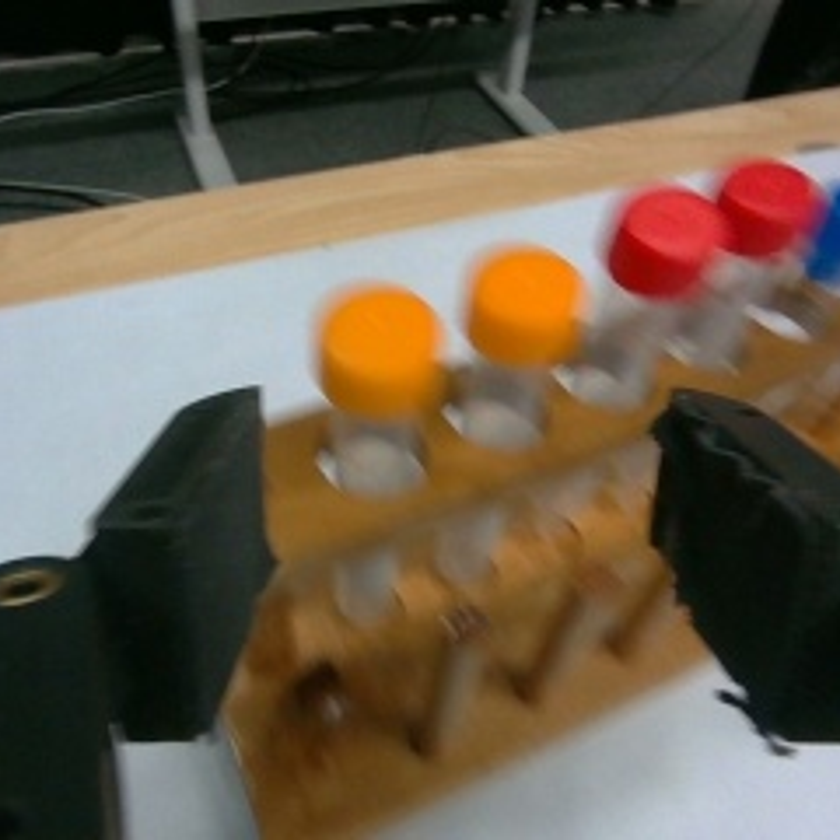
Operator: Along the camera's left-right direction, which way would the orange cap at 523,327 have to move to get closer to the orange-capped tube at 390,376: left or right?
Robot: left
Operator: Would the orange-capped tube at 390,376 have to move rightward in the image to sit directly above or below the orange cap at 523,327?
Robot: yes
